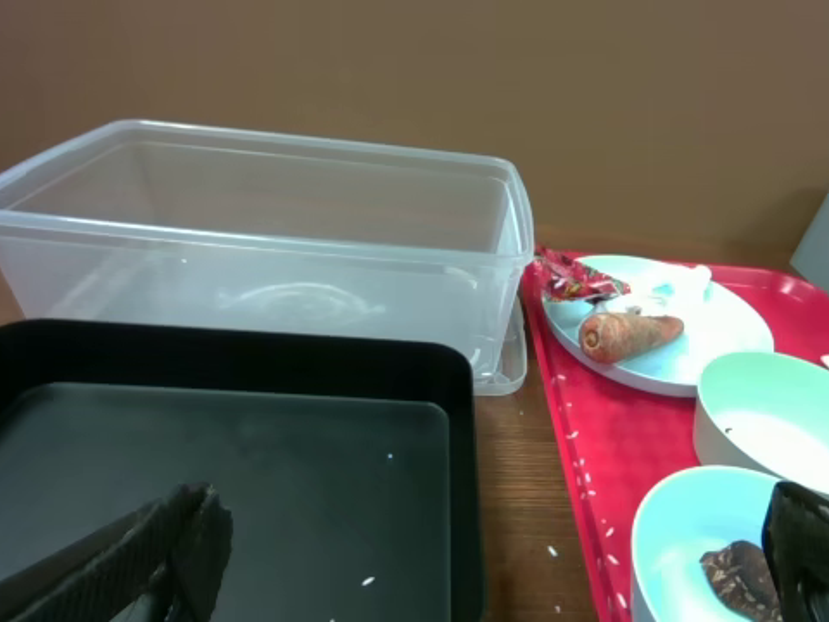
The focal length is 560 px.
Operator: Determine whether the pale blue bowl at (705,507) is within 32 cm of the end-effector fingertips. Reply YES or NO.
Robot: YES
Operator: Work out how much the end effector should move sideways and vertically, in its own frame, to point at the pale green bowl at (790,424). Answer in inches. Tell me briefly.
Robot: Move 7.5 in right and 6.0 in down.
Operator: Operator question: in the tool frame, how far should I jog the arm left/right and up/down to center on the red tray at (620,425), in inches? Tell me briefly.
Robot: You'd move 3.2 in right and 6.0 in down.
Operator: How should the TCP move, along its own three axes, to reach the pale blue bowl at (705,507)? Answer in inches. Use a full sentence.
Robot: Move the gripper 4.0 in right, 5.2 in down and 5.2 in forward.
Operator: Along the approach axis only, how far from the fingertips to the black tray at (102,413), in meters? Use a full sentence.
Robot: Along the gripper's pointing direction, the black tray at (102,413) lies ahead of the fingertips by 0.186 m.
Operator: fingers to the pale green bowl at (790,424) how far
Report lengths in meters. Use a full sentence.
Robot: Distance from the claw tips to the pale green bowl at (790,424) is estimated at 0.330 m.
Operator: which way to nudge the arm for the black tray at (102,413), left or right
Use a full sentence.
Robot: To grasp the black tray at (102,413), the jaws have to slide left.
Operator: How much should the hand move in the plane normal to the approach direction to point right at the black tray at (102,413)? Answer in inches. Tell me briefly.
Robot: Move 8.8 in left and 4.6 in down.
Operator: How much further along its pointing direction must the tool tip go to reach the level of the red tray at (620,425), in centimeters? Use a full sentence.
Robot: The axial distance from the jaws to the red tray at (620,425) is 22.1 cm.
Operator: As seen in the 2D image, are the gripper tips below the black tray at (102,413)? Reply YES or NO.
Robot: YES.
